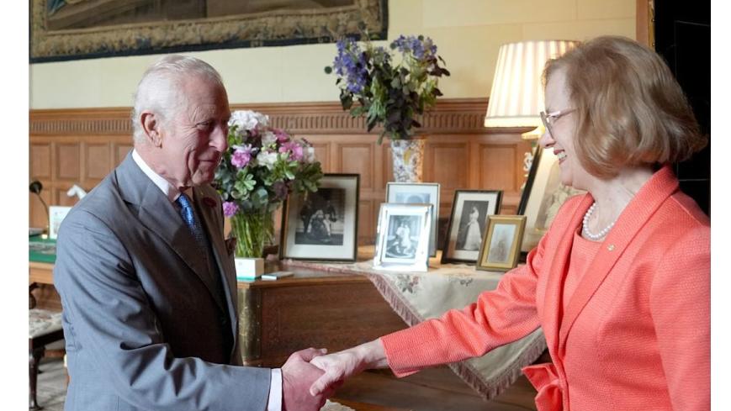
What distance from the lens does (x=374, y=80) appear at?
157 inches

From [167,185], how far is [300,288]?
4.71 feet

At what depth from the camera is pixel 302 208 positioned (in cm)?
372

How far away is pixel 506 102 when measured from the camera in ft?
12.6

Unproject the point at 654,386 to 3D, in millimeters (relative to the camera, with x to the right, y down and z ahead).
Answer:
(578, 361, 1541)

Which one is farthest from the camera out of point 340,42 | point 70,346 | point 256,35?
point 256,35

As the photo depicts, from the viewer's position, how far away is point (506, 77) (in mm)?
3853

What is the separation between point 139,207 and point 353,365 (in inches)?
27.8

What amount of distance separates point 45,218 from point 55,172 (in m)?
0.38

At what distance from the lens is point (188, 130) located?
185cm

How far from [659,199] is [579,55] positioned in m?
0.35

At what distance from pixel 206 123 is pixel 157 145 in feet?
0.42

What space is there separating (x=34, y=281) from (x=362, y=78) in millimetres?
2266

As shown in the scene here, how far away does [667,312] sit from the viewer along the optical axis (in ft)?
4.67

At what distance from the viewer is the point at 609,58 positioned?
1607 millimetres

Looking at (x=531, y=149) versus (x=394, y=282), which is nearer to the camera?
(x=394, y=282)

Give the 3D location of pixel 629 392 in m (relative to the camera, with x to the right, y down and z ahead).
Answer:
(0.54, 0.38, 1.58)

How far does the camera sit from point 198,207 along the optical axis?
6.74ft

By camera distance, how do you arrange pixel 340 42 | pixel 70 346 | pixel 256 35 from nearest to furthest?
pixel 70 346
pixel 340 42
pixel 256 35

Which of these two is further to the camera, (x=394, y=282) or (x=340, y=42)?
(x=340, y=42)

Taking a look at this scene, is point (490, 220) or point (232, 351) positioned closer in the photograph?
point (232, 351)

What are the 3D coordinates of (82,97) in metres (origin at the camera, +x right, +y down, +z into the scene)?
(-2.24, -0.86, 6.16)

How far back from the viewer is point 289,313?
3.27 metres
